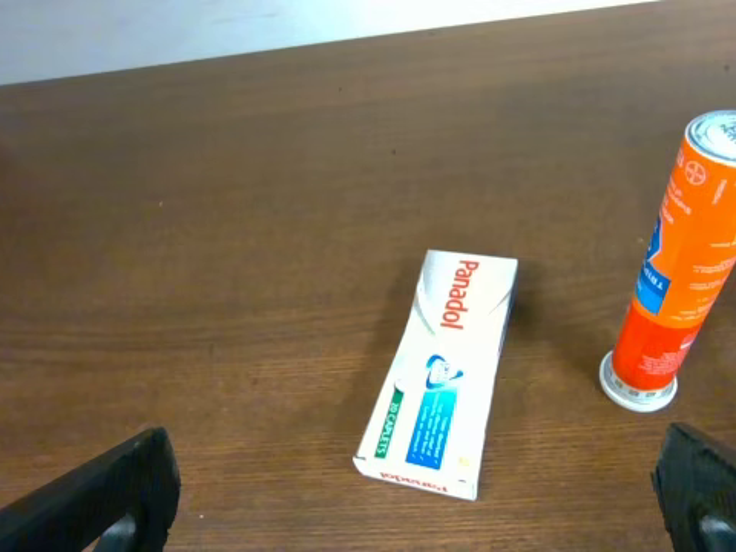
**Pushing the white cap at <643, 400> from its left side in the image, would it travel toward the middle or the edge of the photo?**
The edge

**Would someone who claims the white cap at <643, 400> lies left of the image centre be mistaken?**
Yes

